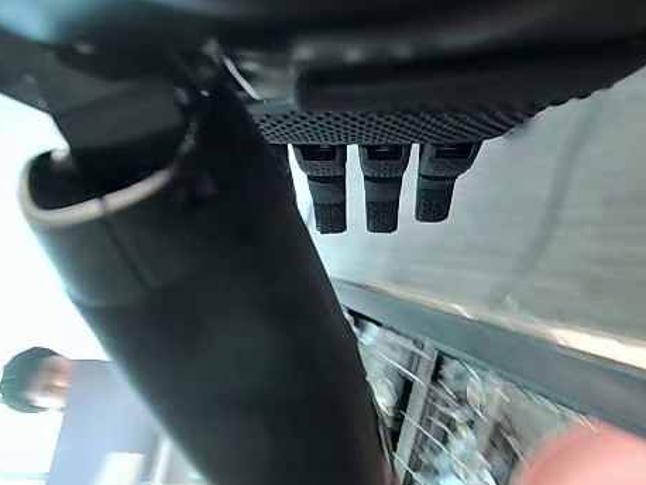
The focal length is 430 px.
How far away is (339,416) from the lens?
6.8cm

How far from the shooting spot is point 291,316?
0.199ft

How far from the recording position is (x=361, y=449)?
0.07 m

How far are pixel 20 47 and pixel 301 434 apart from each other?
59 millimetres

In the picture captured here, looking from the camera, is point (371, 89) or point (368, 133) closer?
point (371, 89)

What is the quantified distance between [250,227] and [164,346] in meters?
0.02

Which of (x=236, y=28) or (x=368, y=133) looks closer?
(x=236, y=28)

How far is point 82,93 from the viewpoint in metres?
0.05

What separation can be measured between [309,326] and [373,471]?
3.8 centimetres

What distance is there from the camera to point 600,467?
0.24 m

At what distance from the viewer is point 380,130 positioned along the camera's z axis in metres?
0.07

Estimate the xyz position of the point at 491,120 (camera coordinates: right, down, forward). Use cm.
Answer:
(2.6, -1.9, 6.5)

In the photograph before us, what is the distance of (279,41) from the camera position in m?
0.05

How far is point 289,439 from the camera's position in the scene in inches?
2.55

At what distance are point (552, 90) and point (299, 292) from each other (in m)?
0.04

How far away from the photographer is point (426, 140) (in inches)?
2.89

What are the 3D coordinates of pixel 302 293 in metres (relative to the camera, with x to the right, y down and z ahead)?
(-0.003, 0.008, 0.062)

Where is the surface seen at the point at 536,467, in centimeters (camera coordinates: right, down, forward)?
(15.0, 15.8, 27.8)

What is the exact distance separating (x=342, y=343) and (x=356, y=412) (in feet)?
0.04

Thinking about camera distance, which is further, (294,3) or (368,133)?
(368,133)

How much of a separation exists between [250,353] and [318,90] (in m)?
0.04
